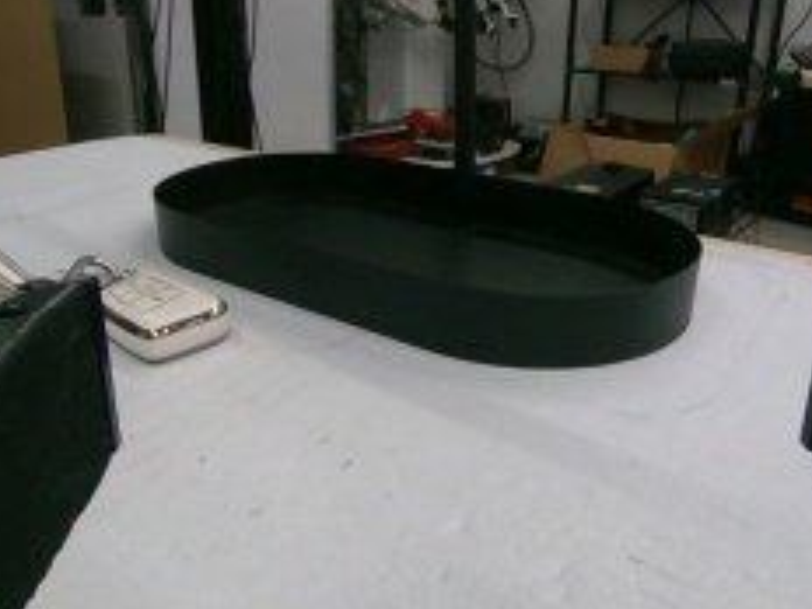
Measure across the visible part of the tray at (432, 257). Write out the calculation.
True size: about 25.5 cm
Edge pixels: (155, 207), (689, 303)
Size in the image = sqrt((689 - 155)^2 + (303 - 207)^2) = 543 px
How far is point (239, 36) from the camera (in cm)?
146.3
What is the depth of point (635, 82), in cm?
331.0
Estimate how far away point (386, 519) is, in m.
0.205
